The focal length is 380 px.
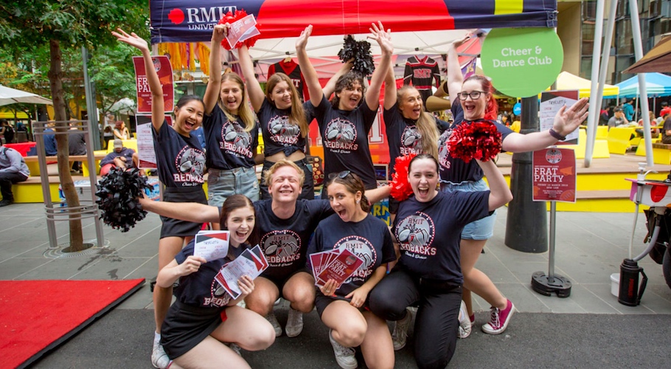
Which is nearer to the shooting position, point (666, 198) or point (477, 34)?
point (666, 198)

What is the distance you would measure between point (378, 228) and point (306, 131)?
4.32ft

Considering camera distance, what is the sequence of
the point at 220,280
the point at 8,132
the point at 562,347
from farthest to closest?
the point at 8,132
the point at 562,347
the point at 220,280

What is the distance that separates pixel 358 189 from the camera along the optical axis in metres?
2.67

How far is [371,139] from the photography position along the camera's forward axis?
654cm

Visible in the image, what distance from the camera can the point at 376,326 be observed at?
2557mm

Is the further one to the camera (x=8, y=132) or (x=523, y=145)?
(x=8, y=132)

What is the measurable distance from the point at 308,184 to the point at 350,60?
124 centimetres

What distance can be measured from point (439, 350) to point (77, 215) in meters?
4.72

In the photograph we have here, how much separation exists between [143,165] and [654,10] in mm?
38004

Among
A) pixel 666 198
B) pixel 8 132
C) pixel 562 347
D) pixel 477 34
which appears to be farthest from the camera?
pixel 8 132

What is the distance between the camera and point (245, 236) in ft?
7.96

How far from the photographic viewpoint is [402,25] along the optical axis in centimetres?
343

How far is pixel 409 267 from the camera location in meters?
2.70

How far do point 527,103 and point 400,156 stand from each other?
216 centimetres

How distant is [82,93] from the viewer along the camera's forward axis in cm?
1692

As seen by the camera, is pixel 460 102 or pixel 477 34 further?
pixel 477 34

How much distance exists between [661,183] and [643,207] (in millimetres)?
4437

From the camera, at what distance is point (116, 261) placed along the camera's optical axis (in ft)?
15.0

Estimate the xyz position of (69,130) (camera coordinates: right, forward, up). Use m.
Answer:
(-3.61, 5.21, 0.74)

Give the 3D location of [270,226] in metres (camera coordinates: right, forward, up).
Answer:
(-0.47, 2.78, -0.30)

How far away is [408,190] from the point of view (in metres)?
2.80

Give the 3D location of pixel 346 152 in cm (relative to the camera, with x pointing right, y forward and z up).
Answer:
(9, 336, 28)
